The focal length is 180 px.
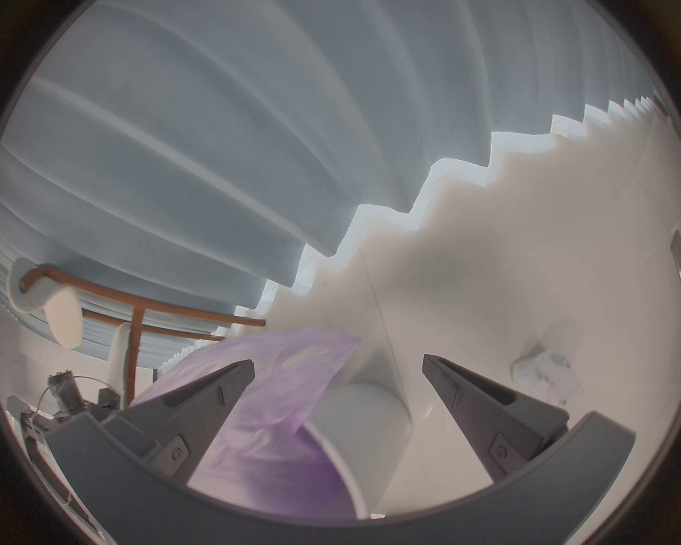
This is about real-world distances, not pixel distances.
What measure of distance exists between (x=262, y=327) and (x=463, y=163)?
766 millimetres

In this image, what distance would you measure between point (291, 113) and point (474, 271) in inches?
16.01

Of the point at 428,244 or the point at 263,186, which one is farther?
the point at 428,244

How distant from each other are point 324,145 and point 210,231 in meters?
0.278

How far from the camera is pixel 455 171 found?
36.5 centimetres

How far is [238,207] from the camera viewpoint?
0.352 metres

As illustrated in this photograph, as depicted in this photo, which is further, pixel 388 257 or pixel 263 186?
pixel 388 257

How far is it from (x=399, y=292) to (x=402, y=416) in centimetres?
23.9

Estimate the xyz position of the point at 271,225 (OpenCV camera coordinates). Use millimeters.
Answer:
(-168, -116, 423)

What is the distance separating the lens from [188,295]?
44.9cm

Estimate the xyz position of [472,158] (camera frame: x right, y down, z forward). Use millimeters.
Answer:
(278, -240, 293)

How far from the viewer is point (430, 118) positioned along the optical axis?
0.820 ft

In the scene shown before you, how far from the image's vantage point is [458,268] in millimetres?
313

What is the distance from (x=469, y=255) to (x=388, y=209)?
23.0cm

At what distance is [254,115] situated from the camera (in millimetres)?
209

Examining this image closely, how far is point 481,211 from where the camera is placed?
30.9cm

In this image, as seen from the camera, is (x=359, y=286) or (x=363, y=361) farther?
(x=359, y=286)

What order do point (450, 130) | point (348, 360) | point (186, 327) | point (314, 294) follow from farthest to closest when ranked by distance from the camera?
point (186, 327) > point (314, 294) > point (348, 360) > point (450, 130)

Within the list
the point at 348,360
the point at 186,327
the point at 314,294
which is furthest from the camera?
the point at 186,327

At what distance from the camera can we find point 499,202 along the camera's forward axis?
0.288 m

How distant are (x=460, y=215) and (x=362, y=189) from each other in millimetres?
217

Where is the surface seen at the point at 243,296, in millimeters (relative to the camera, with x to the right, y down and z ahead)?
(-322, 77, 563)

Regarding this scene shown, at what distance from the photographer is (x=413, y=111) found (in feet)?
0.771
